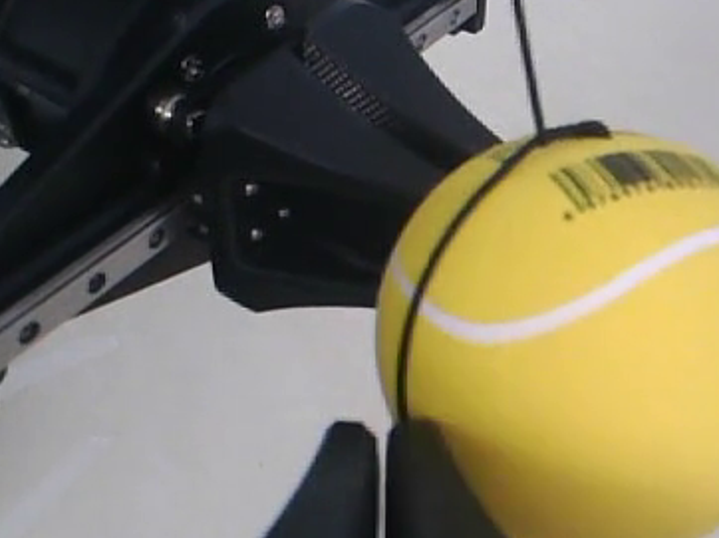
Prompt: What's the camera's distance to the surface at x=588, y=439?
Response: 107 millimeters.

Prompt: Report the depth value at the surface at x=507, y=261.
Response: 111 millimeters.

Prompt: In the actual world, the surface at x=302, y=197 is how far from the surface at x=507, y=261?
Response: 70 millimeters.

